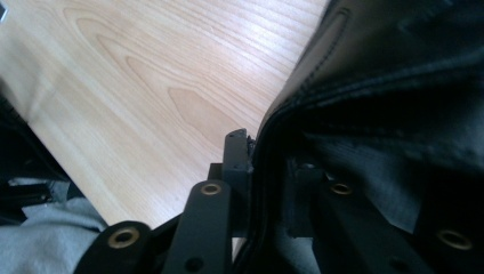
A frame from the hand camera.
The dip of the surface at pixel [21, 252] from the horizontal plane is 68 degrees.
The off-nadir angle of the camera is 23 degrees.
